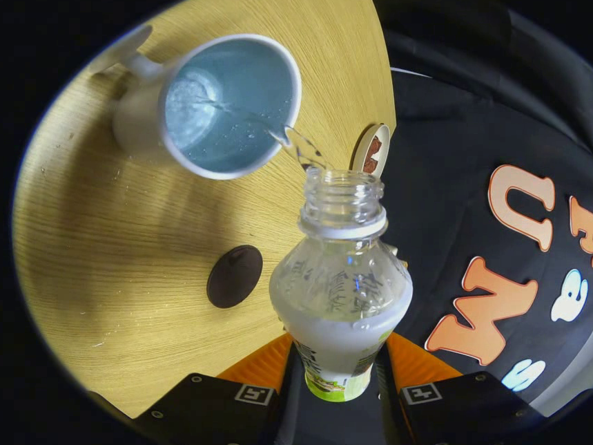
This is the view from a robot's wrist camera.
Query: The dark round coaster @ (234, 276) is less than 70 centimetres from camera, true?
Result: Yes.
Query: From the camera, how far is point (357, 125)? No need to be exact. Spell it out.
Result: Forty-one centimetres.
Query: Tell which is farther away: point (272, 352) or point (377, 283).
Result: Point (272, 352).
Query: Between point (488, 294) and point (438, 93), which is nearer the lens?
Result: Point (488, 294).
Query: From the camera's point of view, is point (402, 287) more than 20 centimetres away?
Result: No.
